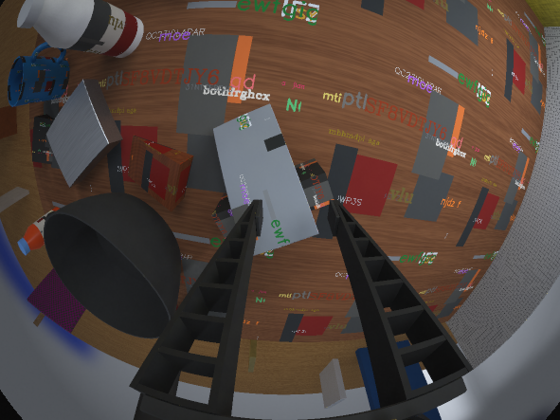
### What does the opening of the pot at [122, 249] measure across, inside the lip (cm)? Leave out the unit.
23.0

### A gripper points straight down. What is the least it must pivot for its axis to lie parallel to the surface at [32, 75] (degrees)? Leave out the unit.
0

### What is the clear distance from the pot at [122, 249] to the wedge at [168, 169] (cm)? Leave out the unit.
2.4

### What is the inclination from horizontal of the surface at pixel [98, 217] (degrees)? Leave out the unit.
86

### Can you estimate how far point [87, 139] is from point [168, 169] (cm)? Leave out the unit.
14.3

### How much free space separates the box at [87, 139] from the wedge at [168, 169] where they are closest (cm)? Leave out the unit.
1.7

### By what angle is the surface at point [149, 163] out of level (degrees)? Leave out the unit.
24

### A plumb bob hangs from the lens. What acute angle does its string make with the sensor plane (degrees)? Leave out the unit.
63

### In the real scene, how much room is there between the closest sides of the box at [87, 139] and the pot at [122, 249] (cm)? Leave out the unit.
3.6

